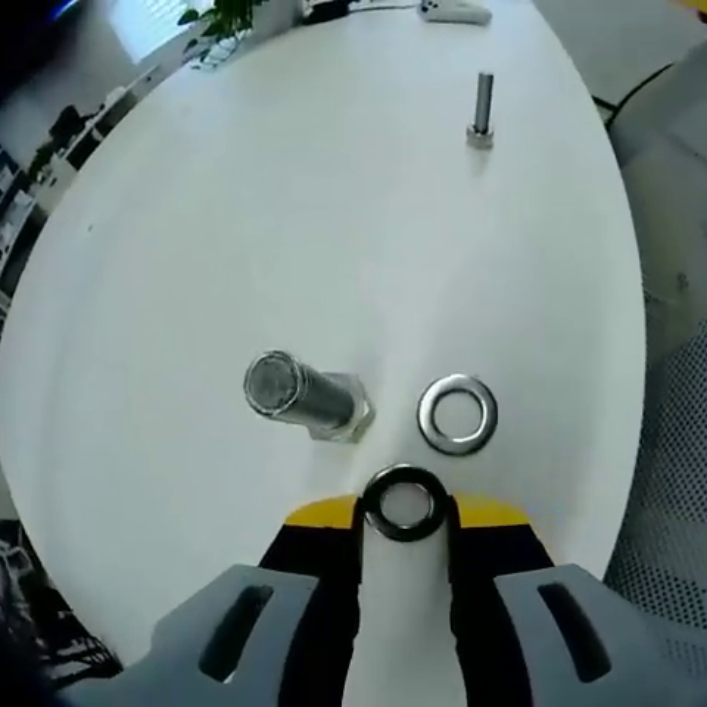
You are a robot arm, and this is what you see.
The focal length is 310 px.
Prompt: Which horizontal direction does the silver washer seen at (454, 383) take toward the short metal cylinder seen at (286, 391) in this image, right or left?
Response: Left

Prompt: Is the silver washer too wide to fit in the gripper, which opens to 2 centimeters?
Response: Yes

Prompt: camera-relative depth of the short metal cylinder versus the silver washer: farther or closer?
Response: Closer

